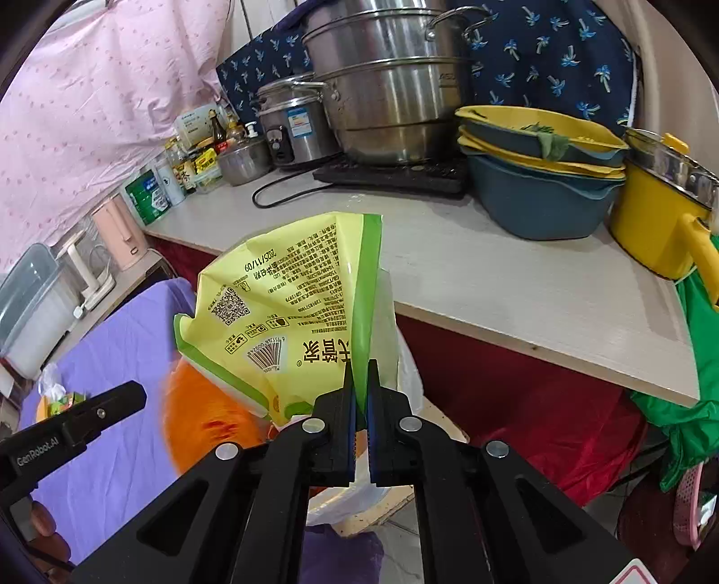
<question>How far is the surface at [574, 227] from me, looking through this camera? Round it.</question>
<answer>25 centimetres.</answer>
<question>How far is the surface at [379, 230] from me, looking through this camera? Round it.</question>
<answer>12 centimetres.</answer>
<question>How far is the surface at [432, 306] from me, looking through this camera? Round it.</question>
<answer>25 centimetres.</answer>
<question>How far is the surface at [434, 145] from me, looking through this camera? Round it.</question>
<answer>38 centimetres.</answer>
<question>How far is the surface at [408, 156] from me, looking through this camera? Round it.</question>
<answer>39 centimetres.</answer>
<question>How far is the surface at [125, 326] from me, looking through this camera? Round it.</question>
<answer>39 centimetres.</answer>
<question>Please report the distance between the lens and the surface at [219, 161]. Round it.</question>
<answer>68 centimetres.</answer>
